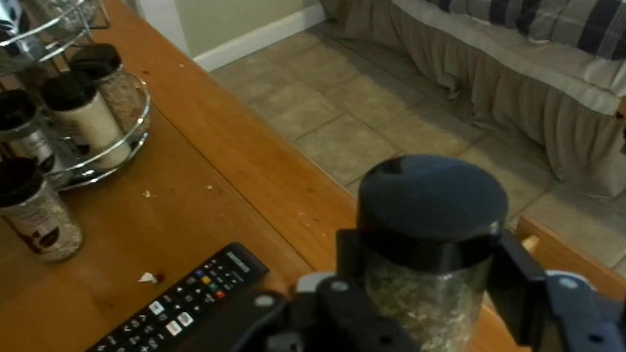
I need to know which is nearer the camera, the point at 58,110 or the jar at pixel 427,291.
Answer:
The jar at pixel 427,291
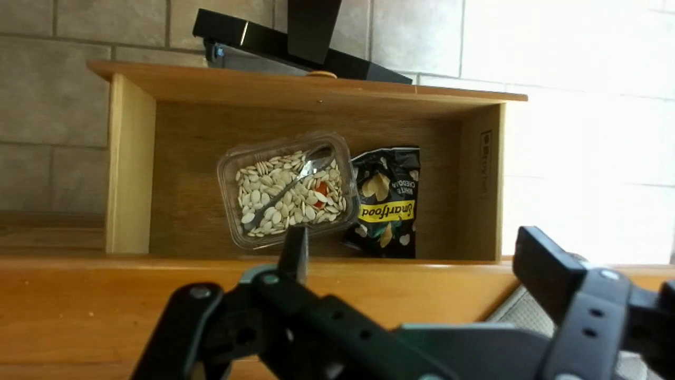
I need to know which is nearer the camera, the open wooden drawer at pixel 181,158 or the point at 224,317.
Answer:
The point at 224,317
